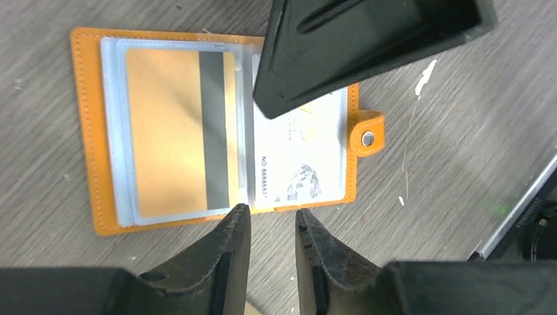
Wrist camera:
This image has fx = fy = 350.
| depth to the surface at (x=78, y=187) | 17.5 centimeters |
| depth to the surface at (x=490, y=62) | 26.8 centimeters |
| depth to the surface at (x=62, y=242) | 17.6 centimeters |
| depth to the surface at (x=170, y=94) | 17.7 centimeters |
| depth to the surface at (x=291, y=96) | 13.2 centimeters |
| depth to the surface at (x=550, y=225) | 29.3 centimeters |
